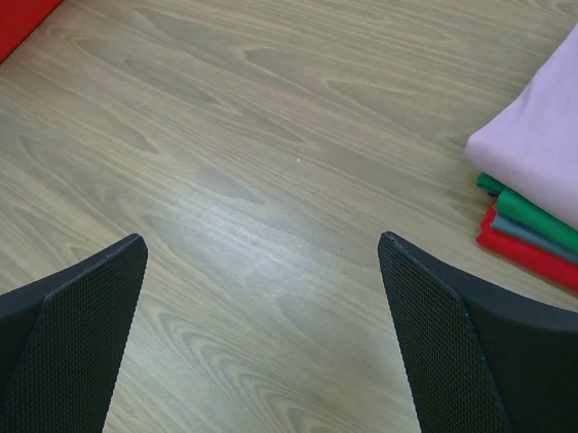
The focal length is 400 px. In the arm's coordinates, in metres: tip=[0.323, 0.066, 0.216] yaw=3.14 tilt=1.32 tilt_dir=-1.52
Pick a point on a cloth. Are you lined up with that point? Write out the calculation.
Cloth: at (541, 146)
Going straight down, the gripper lands at: (321, 316)
Offset right in the picture ~ 0.159 m
Offset up in the picture ~ 0.088 m
Picture right, in the arm's axes = (cos(yaw), sin(yaw)) = (cos(3.14), sin(3.14)) = (-1.000, 0.002)
Picture up, in the arm's axes = (-sin(yaw), cos(yaw)) = (-0.002, -1.000)
Move = offset right * picture right + offset up * picture up = 0.159 * (-1.000, 0.002) + 0.088 * (-0.002, -1.000) = (-0.159, -0.088) m
Goal = tip + move = (0.323, 0.066) + (-0.159, -0.088) = (0.164, -0.022) m
Length of the move = sqrt((-0.159)**2 + (-0.088)**2) = 0.182 m
Lined up (within 0.02 m)? 0.182 >= 0.02, so no
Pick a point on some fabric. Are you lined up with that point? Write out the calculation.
Fabric: at (513, 206)
Going straight down, the gripper lands at: (321, 316)
Offset right in the picture ~ 0.143 m
Offset up in the picture ~ 0.059 m
Picture right, in the arm's axes = (cos(yaw), sin(yaw)) = (cos(3.14), sin(3.14)) = (-1.000, 0.002)
Picture up, in the arm's axes = (-sin(yaw), cos(yaw)) = (-0.002, -1.000)
Move = offset right * picture right + offset up * picture up = 0.143 * (-1.000, 0.002) + 0.059 * (-0.002, -1.000) = (-0.143, -0.059) m
Goal = tip + move = (0.323, 0.066) + (-0.143, -0.059) = (0.180, 0.007) m
Length of the move = sqrt((-0.143)**2 + (-0.059)**2) = 0.155 m
Lined up (within 0.02 m)? 0.155 >= 0.02, so no
